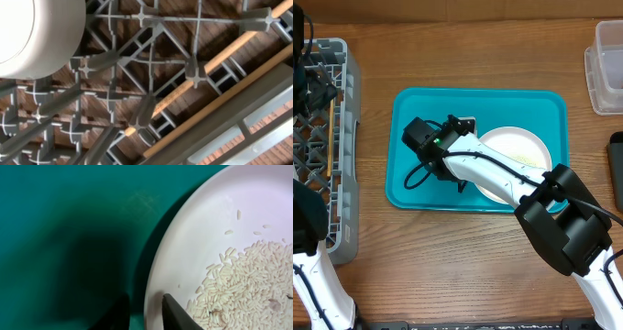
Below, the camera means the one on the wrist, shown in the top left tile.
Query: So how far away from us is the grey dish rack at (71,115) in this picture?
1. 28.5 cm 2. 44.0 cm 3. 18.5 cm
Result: 1
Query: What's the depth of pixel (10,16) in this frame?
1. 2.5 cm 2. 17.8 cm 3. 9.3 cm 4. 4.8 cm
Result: 2
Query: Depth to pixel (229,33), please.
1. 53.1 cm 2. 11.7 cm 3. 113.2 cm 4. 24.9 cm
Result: 4
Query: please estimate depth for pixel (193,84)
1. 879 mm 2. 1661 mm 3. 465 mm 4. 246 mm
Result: 4
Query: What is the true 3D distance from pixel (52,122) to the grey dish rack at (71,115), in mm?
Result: 21 mm
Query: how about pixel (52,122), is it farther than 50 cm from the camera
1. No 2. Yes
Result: 1
